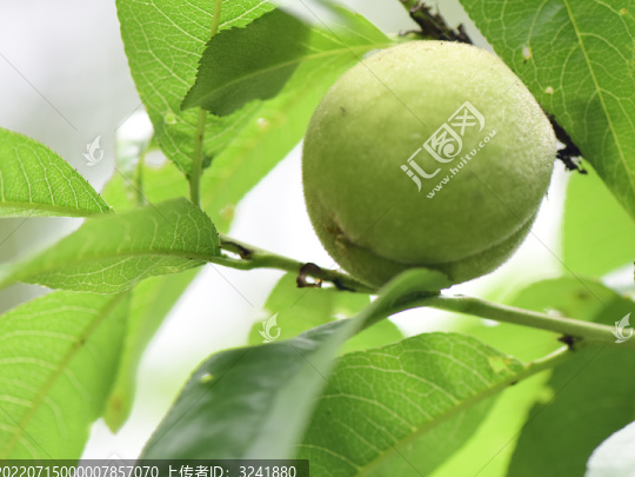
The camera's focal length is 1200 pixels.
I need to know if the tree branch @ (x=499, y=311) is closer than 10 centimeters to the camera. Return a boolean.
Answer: False
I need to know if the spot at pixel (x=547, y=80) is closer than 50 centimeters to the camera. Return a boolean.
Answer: True
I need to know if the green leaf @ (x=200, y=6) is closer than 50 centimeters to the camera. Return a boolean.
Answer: True
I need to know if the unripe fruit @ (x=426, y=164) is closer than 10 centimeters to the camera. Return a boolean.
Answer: False
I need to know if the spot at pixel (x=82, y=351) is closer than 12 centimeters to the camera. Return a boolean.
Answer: False
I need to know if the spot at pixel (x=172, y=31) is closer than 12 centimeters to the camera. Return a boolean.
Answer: False
